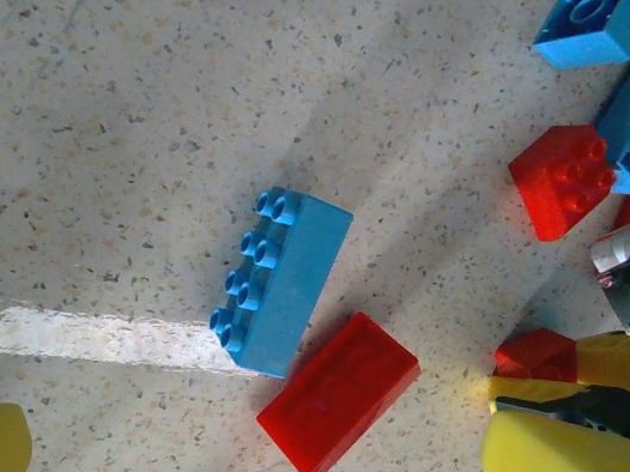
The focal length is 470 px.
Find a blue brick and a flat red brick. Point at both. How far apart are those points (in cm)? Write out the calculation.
Blue brick: pixel (284, 280), depth: about 15.8 cm
Flat red brick: pixel (338, 394), depth: about 18.7 cm
Difference in the image plane: about 5.3 cm
Depth difference = 18.7 - 15.8 = 2.9 cm
Straight-line distance = sqrt(difference in the image plane^2 + depth difference^2) = sqrt(5.3^2 + 2.9^2) = 6.0 cm
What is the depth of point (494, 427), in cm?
9.0
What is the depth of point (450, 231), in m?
0.215
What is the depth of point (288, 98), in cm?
17.4
